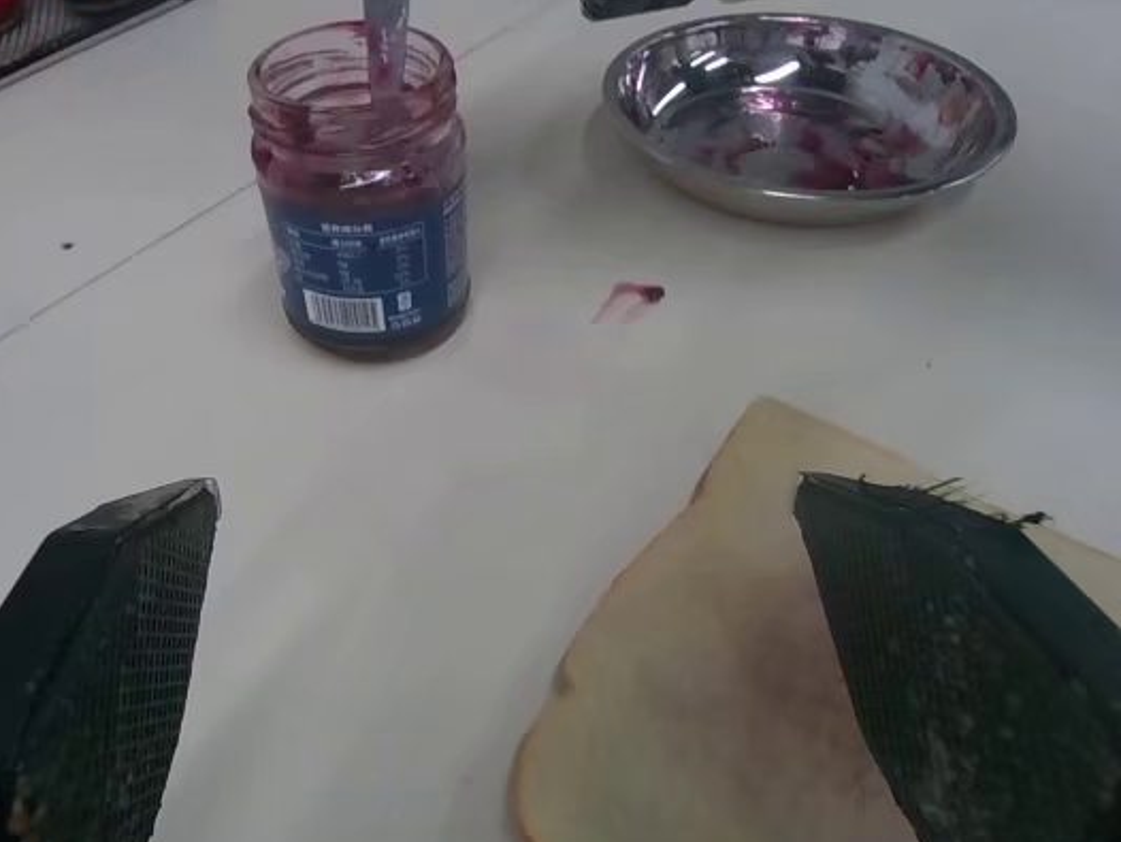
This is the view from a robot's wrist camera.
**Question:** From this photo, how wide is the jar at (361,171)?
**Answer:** 2.1 inches

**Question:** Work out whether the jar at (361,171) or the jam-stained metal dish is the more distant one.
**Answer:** the jam-stained metal dish

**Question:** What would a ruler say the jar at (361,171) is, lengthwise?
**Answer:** 3.5 inches

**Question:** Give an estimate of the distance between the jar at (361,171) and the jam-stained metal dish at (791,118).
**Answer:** 8.4 inches

